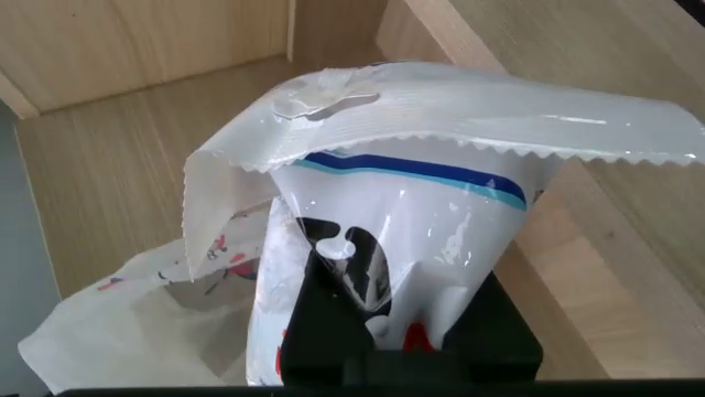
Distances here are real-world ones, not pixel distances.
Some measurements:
The spot at (630, 367) and the spot at (234, 299) sit about 41 centimeters from each other.
Measured in 3D, the distance from the spot at (600, 77) to the spot at (121, 18) is 43 centimeters.
The distance between the lens and the spot at (77, 185) is 38 centimeters.
Relative to the camera, the spot at (25, 108) sits at a depth of 40 centimeters.
The spot at (630, 367) has a depth from the camera of 37 centimeters.
Measured point to point, the spot at (561, 336) and the spot at (77, 185) are 55 centimeters apart.
Between the spot at (600, 77) and the spot at (561, 336), the one closer to the camera is the spot at (600, 77).
In this image, the depth of the spot at (234, 299) is roughly 35 centimeters.
